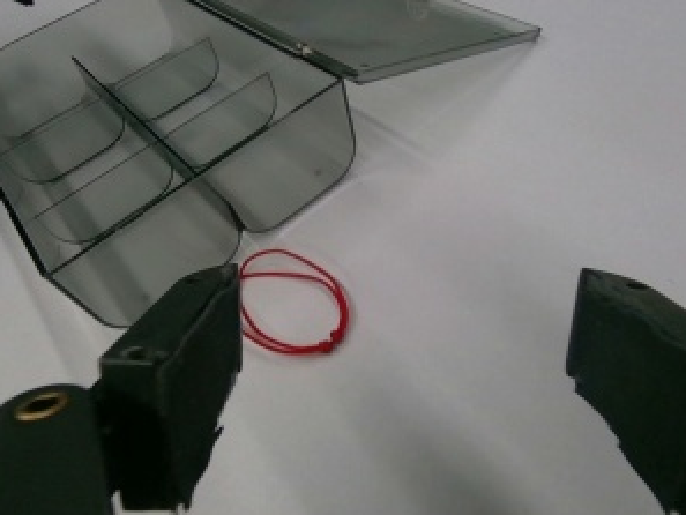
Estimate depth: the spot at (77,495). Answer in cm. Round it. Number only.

5

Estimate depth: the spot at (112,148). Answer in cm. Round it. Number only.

27

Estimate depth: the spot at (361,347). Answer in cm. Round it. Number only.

17

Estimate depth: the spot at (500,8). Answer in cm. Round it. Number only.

28

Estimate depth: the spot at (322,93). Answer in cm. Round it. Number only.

18

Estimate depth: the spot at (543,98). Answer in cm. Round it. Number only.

23

